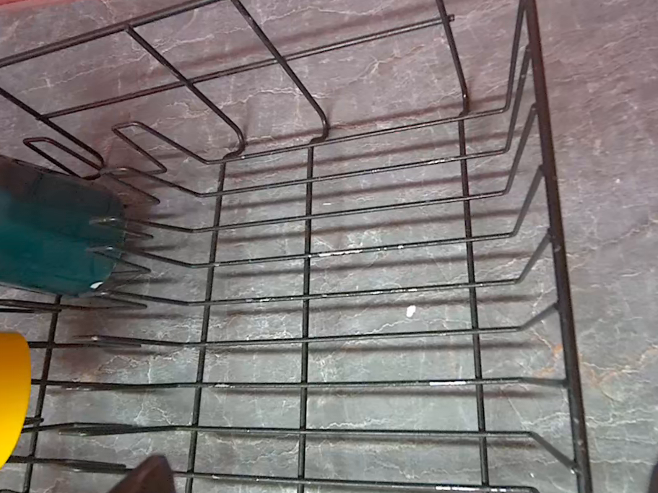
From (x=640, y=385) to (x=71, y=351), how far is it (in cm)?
42.4

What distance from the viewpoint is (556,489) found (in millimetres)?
260

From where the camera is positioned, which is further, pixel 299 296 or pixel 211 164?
pixel 211 164

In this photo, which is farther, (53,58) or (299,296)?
(53,58)

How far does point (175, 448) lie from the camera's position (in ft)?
1.239

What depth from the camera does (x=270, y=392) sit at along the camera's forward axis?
352mm

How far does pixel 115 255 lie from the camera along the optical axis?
0.398m

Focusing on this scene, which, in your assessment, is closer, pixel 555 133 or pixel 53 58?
pixel 555 133

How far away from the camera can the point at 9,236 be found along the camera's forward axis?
33.9 centimetres

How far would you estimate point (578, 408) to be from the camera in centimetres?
16.2

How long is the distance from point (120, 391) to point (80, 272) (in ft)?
0.308

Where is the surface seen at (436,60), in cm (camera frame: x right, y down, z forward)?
(8.1, -12.9, 34.5)

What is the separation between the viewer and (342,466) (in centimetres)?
31.9

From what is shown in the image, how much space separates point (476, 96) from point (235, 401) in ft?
0.862

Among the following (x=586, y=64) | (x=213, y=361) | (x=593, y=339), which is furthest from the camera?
(x=213, y=361)

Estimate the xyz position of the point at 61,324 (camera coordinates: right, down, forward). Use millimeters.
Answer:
(-219, 59, 455)

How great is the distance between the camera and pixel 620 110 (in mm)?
279

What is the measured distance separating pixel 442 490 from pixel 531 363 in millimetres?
87

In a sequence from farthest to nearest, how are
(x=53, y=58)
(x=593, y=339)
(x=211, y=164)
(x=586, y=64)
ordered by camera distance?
(x=53, y=58) → (x=211, y=164) → (x=586, y=64) → (x=593, y=339)

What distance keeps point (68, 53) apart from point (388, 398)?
18.46 inches

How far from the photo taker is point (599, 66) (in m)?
0.290

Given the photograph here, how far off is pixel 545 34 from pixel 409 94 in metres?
0.103

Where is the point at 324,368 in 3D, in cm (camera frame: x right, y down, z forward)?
(0.0, 7.5, 33.7)
